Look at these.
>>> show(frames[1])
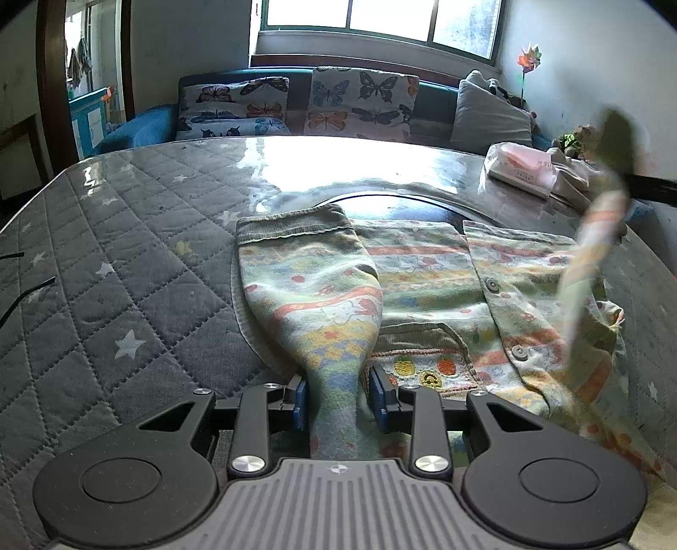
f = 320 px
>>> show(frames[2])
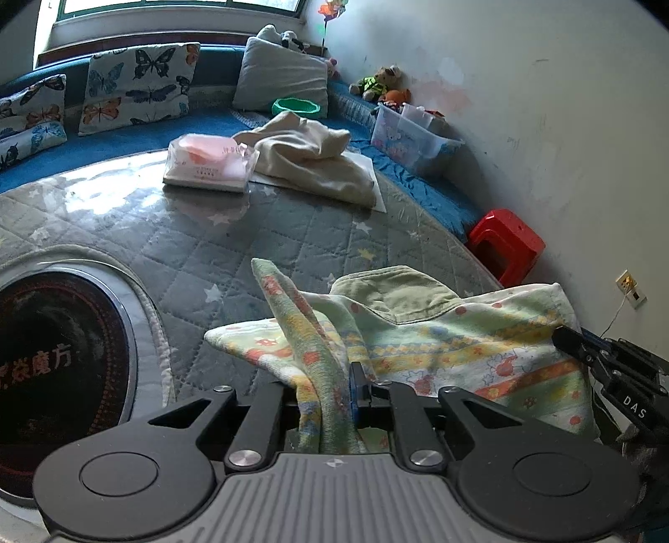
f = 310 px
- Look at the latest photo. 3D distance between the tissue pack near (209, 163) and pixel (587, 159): 154.8 cm
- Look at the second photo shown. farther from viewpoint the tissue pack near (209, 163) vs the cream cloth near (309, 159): the cream cloth
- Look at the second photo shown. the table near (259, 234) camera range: 35.9 cm
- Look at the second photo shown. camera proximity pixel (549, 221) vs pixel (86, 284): pixel (86, 284)
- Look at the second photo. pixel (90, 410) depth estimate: 17.3 cm
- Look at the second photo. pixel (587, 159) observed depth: 100.0 cm
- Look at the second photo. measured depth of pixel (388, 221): 47.1 cm
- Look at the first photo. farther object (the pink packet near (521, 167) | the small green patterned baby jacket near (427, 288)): the pink packet
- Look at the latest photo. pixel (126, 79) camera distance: 99.7 cm
